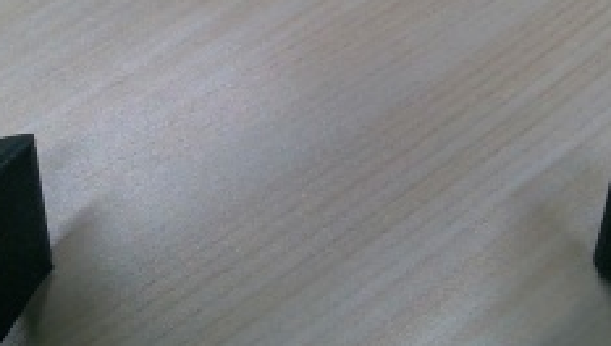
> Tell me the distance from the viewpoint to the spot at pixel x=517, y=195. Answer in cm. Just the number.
14.2
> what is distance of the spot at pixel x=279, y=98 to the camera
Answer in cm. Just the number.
14.6
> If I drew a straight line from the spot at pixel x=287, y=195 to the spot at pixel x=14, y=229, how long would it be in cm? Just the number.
6.6
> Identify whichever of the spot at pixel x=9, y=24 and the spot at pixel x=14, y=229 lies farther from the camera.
spot at pixel x=9, y=24
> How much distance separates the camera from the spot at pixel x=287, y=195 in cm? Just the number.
13.7
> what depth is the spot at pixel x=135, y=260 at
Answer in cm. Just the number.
12.9
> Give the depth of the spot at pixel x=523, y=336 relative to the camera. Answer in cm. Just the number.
13.0
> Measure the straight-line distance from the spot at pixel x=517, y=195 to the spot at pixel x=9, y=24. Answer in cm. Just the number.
14.0
